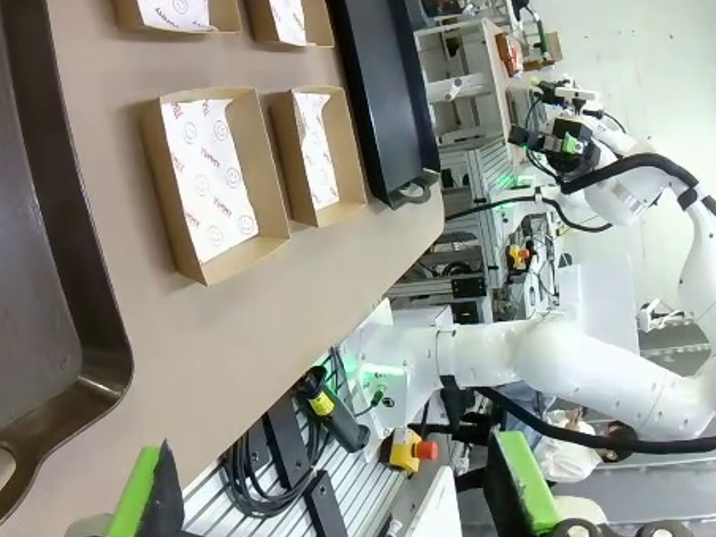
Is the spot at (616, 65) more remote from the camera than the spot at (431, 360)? yes
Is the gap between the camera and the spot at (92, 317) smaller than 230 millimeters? no
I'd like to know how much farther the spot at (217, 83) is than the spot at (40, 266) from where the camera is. 177 millimeters
